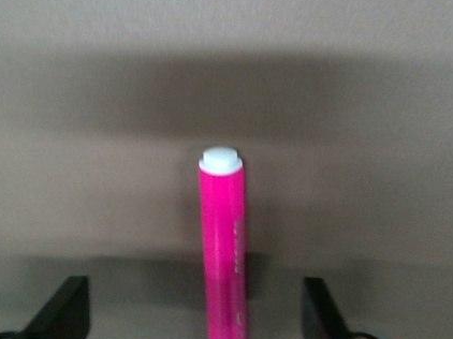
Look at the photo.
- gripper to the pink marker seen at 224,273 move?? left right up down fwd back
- 0.4 in to the right, 0.5 in up, 0.4 in back.
